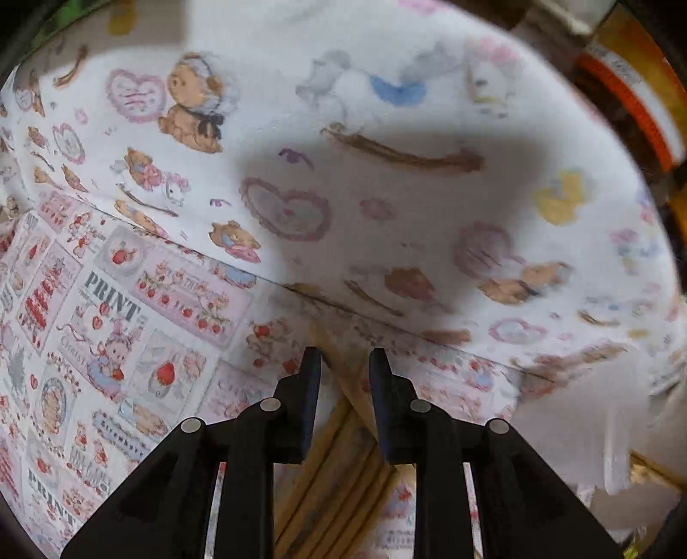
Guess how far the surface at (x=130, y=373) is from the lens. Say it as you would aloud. ten centimetres
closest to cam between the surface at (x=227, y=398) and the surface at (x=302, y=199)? the surface at (x=302, y=199)
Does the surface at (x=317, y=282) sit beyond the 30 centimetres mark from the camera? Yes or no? no
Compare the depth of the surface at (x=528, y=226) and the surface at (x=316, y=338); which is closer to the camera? the surface at (x=528, y=226)
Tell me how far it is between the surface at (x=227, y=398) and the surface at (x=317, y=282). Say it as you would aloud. seven centimetres
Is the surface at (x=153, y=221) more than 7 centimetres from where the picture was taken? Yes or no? yes
